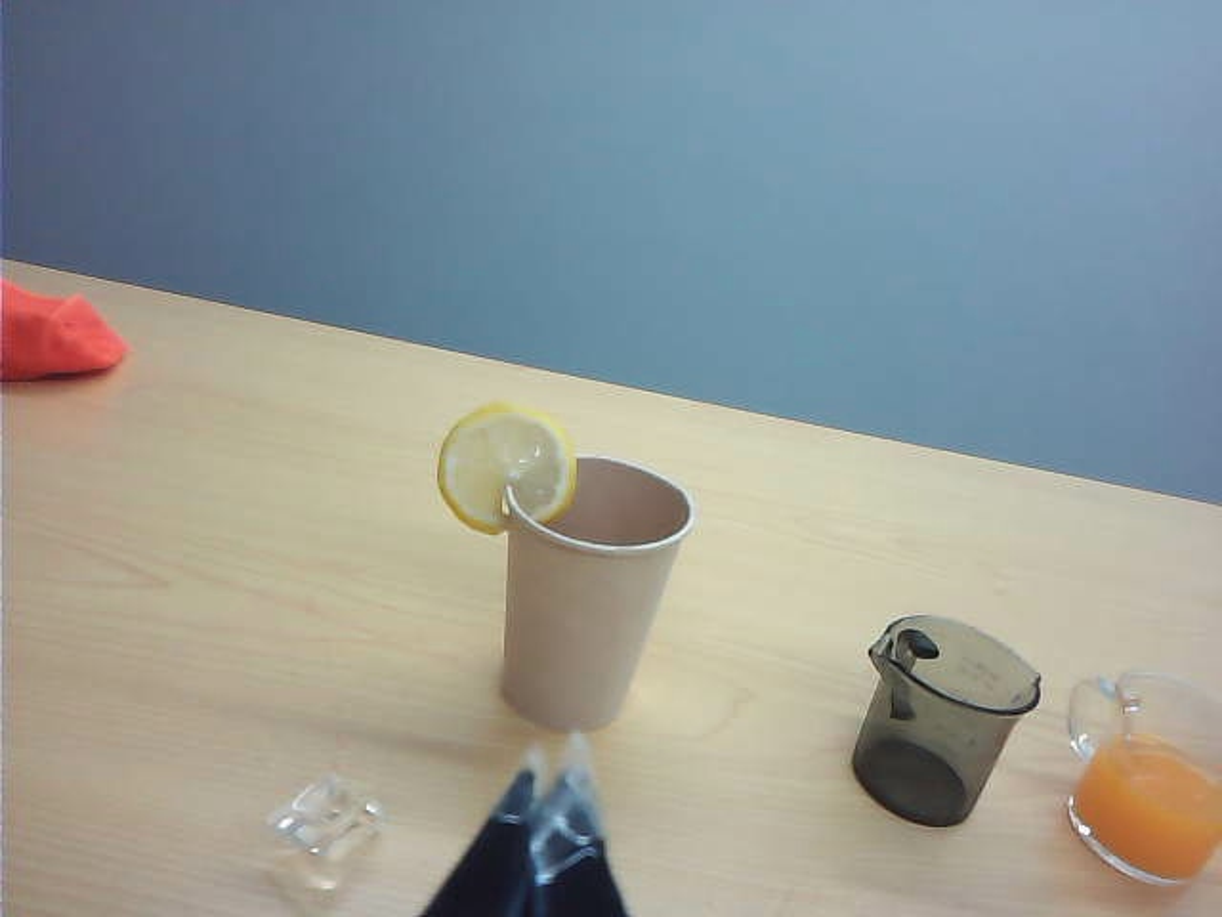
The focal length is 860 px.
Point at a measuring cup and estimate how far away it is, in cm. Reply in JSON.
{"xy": [957, 715], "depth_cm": 31.3}
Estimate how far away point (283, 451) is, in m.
0.51
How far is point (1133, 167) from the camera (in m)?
0.65
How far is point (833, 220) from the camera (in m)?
0.68
